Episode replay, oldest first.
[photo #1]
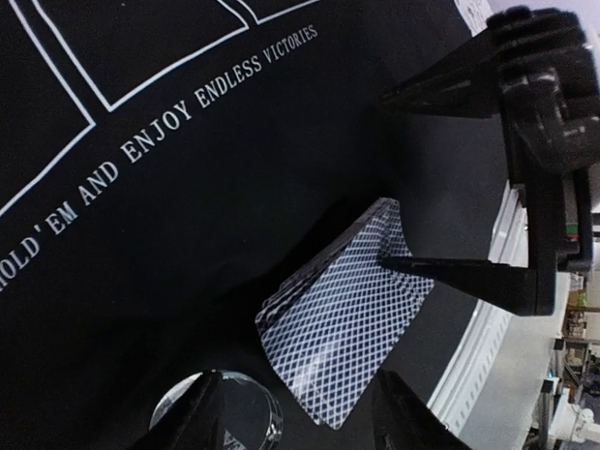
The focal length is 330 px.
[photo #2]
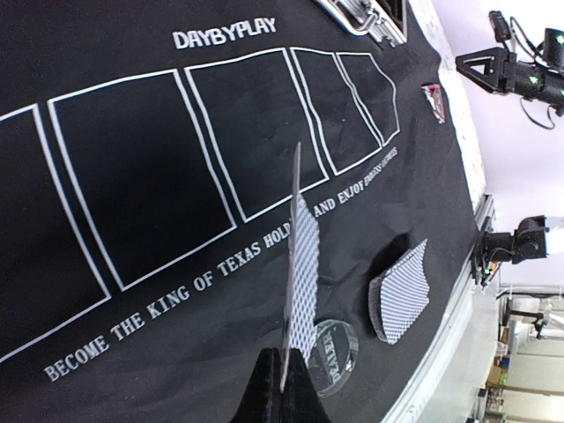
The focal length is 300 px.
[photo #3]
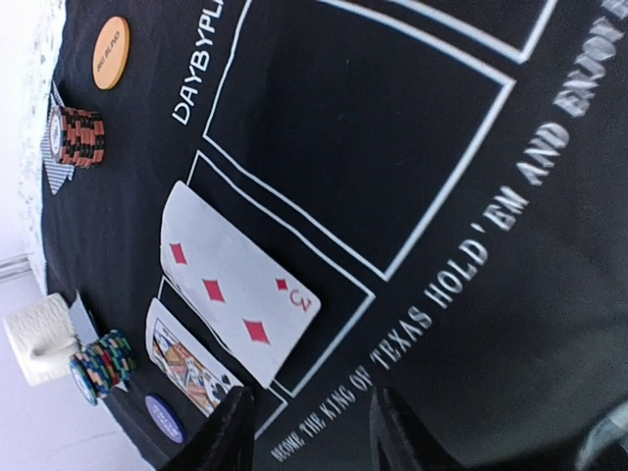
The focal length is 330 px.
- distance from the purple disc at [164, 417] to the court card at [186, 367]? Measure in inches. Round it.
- About 4 inches.
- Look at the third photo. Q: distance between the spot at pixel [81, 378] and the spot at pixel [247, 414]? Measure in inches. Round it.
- Straight line: 7 inches.
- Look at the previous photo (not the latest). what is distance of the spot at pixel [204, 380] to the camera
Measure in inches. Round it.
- The depth is 6 inches.
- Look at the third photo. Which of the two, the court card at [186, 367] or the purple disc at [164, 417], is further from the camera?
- Looks like the purple disc.
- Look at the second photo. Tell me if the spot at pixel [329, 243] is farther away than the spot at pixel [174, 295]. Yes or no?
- yes
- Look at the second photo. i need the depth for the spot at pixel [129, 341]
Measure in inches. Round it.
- 5 inches or so.
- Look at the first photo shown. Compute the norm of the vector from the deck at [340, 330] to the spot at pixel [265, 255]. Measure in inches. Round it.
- Around 2 inches, point to point.
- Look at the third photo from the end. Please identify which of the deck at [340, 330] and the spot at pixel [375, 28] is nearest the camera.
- The deck at [340, 330] is closer to the camera.
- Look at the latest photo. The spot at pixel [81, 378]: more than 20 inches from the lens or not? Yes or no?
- no
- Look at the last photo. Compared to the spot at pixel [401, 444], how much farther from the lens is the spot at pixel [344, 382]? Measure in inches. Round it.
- About 2 inches further away.
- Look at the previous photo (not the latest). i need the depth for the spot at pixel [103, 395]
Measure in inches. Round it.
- 4 inches from the camera.
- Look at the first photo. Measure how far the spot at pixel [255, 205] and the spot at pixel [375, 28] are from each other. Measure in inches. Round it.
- About 6 inches.
